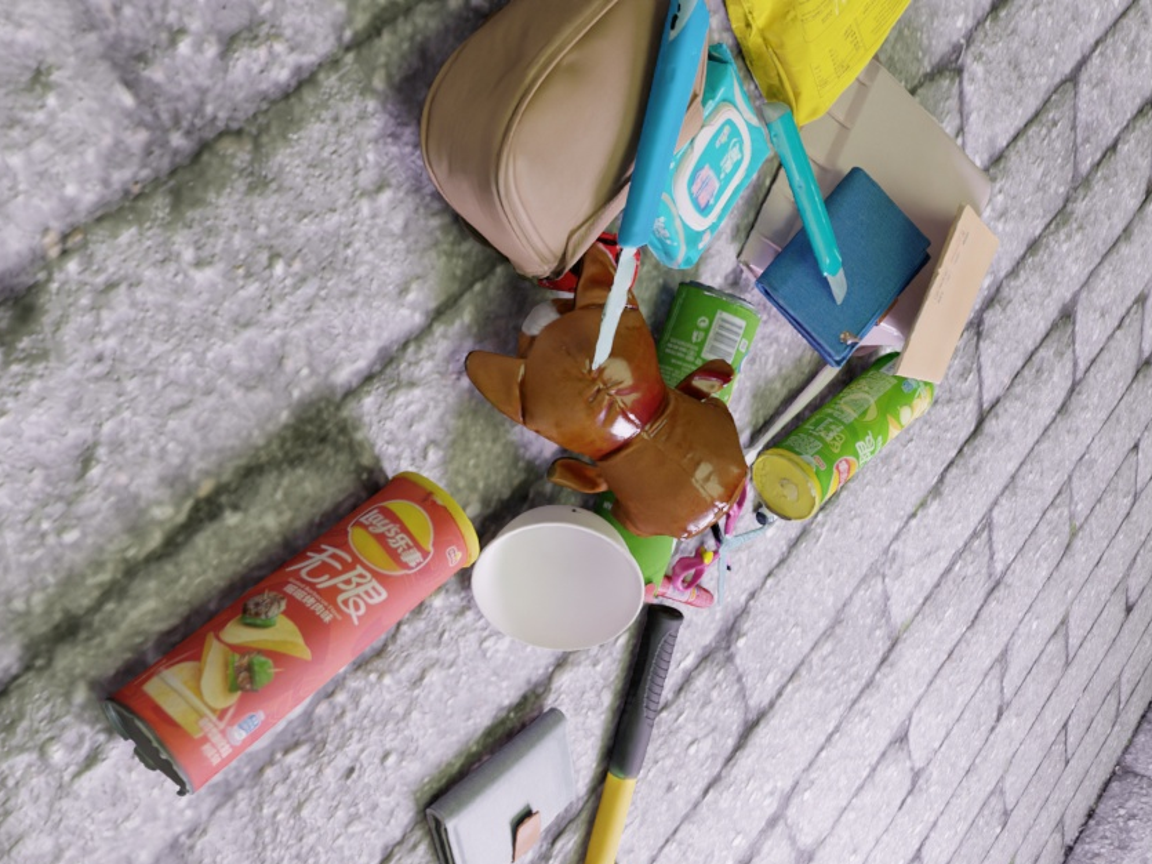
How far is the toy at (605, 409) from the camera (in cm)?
83.9
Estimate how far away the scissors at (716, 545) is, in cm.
109.6
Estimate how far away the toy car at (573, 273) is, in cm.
85.0
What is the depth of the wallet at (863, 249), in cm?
103.4
